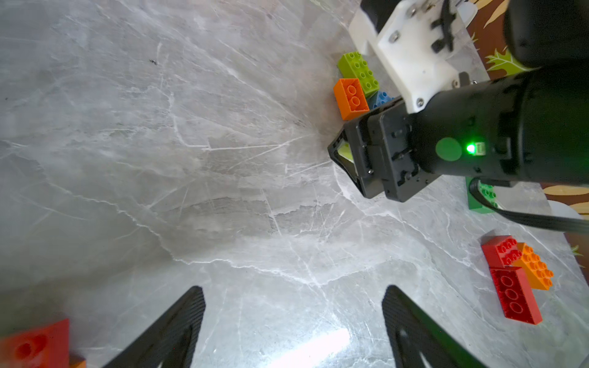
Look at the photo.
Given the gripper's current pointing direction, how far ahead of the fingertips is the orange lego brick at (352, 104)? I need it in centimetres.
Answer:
23
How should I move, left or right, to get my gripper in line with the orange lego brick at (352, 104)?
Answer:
right
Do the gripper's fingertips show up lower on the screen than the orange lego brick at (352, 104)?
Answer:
yes
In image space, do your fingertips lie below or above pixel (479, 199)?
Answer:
below
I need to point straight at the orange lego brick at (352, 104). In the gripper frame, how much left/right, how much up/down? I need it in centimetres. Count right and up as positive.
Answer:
(8, 5)
